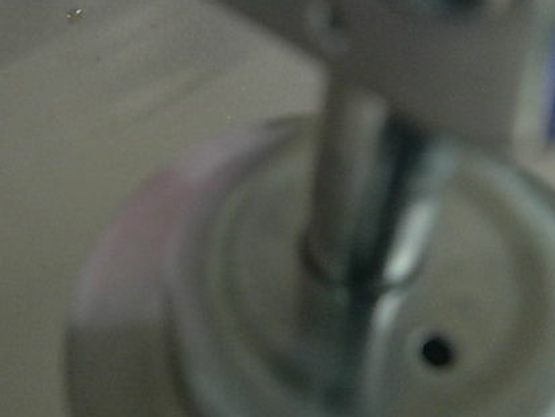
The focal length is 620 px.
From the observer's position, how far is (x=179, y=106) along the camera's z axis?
27.1 cm

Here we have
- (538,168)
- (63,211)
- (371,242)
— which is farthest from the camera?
(538,168)

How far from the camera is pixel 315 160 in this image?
106 mm

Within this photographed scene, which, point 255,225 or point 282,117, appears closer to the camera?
point 255,225

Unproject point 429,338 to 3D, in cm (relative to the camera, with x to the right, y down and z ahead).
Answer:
(2.8, 2.4, 12.0)

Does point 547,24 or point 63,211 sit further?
point 63,211

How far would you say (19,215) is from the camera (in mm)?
249

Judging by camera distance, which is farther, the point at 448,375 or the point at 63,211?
the point at 63,211

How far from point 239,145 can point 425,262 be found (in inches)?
1.92

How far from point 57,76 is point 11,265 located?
0.290 ft

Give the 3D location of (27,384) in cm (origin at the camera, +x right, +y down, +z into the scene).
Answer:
(-12.6, 8.8, 30.9)

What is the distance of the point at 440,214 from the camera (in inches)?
5.22

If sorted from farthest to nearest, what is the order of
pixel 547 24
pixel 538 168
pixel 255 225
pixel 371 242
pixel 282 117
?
pixel 538 168, pixel 282 117, pixel 255 225, pixel 371 242, pixel 547 24

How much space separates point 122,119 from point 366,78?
19.4cm

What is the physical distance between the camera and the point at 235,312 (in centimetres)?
11.9

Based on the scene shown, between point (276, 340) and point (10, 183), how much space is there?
0.16m

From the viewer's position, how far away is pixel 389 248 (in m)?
0.11

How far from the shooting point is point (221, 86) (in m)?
0.28

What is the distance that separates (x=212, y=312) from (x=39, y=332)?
0.21m

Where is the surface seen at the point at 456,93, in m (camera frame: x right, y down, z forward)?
(0.020, -0.013, 0.072)

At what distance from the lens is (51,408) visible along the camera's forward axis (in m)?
0.33

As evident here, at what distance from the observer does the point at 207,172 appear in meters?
0.14
